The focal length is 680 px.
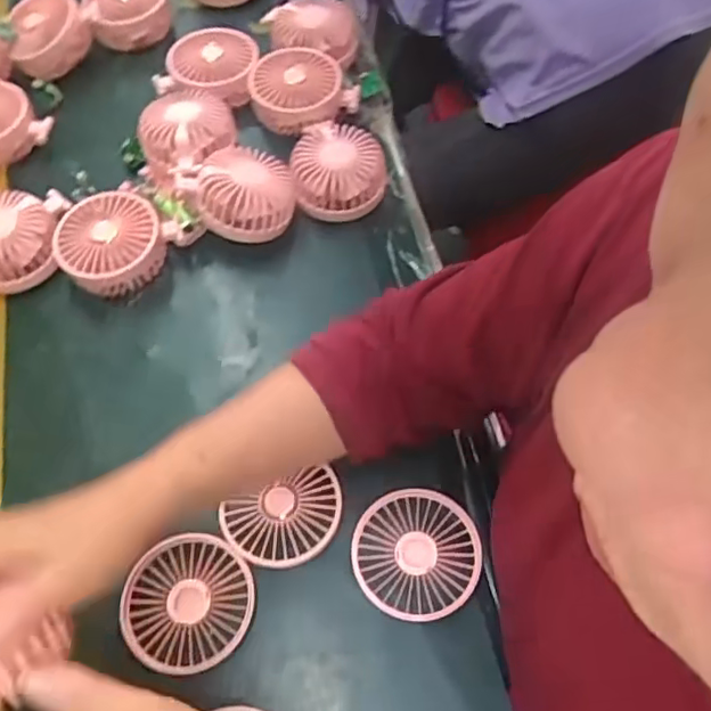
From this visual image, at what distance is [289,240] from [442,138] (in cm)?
31.2

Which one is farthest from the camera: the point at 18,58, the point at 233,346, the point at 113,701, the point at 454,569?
the point at 18,58

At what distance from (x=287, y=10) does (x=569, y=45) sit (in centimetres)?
34.3

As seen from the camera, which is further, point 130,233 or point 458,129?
point 458,129

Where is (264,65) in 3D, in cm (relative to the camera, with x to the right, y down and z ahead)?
(-8.5, -27.2, 64.1)

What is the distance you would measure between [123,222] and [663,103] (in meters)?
0.604

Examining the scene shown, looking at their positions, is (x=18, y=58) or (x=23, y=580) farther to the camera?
(x=18, y=58)

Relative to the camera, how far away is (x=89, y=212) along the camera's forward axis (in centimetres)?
58.5

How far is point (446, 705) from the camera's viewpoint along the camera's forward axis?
43.8cm

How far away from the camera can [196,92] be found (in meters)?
0.639

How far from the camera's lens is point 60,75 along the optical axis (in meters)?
0.699

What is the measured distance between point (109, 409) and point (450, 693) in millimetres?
327

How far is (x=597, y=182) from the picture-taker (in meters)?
0.311

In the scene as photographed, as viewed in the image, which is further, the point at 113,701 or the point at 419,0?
the point at 419,0

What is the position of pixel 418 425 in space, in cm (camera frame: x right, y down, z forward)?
(4.4, 4.8, 47.1)

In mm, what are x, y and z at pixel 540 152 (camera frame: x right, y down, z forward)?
(222, -244, 821)

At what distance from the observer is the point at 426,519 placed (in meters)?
0.491

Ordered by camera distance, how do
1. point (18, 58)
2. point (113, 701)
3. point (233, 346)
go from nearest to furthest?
point (113, 701), point (233, 346), point (18, 58)

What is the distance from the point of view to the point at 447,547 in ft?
1.581

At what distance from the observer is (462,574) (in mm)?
472

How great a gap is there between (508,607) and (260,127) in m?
0.498

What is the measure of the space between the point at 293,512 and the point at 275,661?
9.8cm

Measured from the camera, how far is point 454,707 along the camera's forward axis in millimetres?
437
